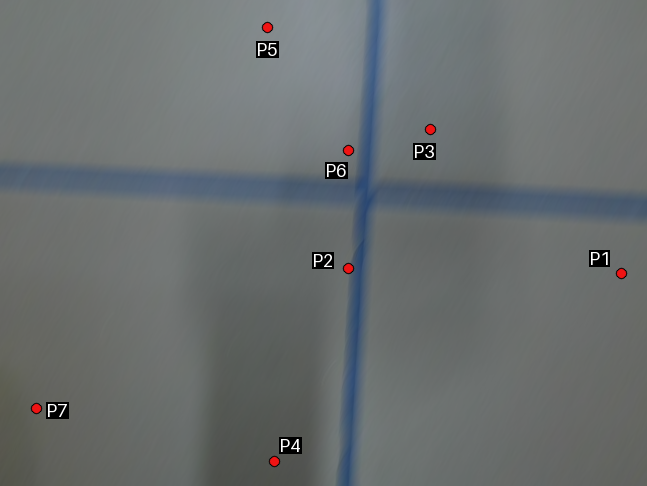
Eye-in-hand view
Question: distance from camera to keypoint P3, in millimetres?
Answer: 364 millimetres.

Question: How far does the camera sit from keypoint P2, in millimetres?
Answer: 365 millimetres.

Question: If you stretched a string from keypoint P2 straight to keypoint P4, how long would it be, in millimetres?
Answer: 161 millimetres.

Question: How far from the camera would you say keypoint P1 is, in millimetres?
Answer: 347 millimetres.

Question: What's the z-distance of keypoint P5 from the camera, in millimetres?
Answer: 380 millimetres.

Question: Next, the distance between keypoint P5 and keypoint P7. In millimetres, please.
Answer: 364 millimetres.

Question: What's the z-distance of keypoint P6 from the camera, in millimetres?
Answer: 369 millimetres.

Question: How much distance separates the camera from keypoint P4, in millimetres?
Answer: 363 millimetres.

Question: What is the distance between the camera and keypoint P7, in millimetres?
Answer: 382 millimetres.

